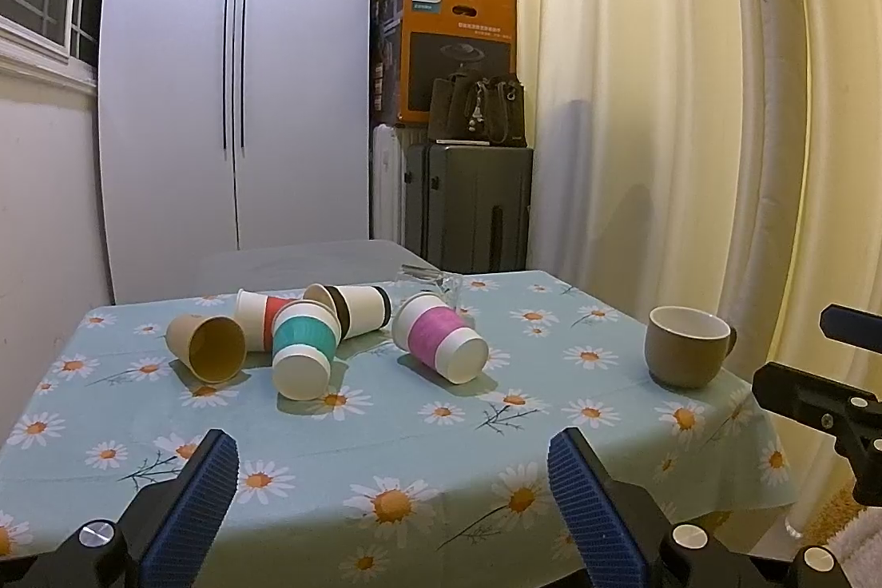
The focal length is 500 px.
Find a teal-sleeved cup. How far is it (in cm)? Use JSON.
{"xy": [307, 331], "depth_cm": 47.0}
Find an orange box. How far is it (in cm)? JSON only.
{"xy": [435, 24], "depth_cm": 140.3}
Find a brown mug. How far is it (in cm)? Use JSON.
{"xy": [689, 345], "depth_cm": 44.3}
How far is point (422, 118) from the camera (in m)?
1.513
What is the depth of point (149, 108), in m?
1.463
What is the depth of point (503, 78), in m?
1.418
